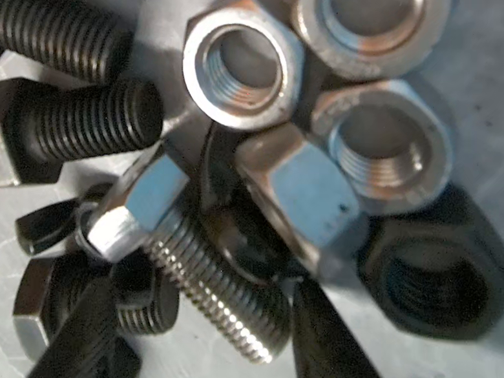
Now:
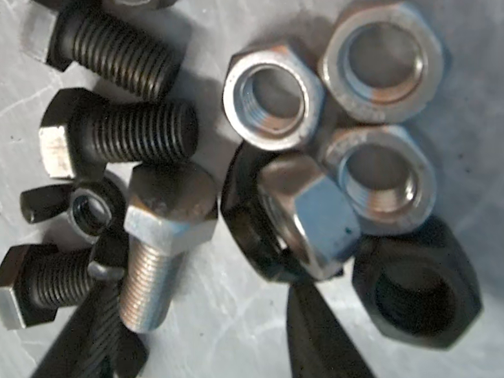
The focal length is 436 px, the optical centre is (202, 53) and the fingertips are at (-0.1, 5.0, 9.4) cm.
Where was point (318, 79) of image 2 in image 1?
[295, 35]
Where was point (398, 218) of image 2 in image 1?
[407, 192]
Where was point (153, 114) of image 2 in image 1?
[103, 99]
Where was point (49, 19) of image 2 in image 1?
out of view
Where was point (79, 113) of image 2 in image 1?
[17, 107]
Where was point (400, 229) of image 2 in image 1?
[410, 206]
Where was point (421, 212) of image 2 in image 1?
[435, 183]
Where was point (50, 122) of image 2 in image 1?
out of view
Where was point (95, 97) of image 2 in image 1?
[40, 87]
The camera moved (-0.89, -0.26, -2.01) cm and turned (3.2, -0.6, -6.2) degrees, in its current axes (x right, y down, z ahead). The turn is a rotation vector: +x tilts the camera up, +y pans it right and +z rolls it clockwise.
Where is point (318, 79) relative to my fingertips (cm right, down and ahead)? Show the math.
In image 1: (295, 35)
Lens distortion: small
Corrected for the turn = (295, 35) rotated by (-3.2, 0.6, 6.2) degrees = (300, 70)
Disparity in x = 300 - 318 = -18 px
Pixels from centre = 300 - 202 = 98 px
Depth = (focal length · move right - pixels from centre · move ahead) / disparity = (436 · (-0.89) - 98 · (-2.01)) / (-18) = (-388.04 - (-196.98)) / (-18) = -191.06 / (-18) = 10.6 cm
Right of the camera = (x - centre x) · depth / focal length = (318 - 202) · 10.6 / 436 = 2.8 cm
Down from the camera = (y - centre y) · depth / focal length = (79 - 53) · 10.6 / 436 = 0.6 cm
From the fingertips = (right, down, depth) - fingertips = (2.8, 0.6, 10.6) - (-0.1, 5.0, 9.4) = (2.9, -4.4, 1.2) cm
If I closed now, would that point be between the fingertips? no
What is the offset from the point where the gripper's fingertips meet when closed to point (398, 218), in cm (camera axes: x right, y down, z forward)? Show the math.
In image 1: (407, 192)
Lens distortion: small, but non-square pixels can throw off triangulation
Depth by eye ≈ 9.4 cm
Right of the camera ≈ 4.2 cm
Down from the camera ≈ 3.3 cm
From the fingertips = (right, down, depth) - fingertips = (4.2, 3.3, 9.4) - (-0.1, 5.0, 9.4) = (4.3, -1.7, 0.0) cm
If I closed now, would that point be between the fingertips? maybe
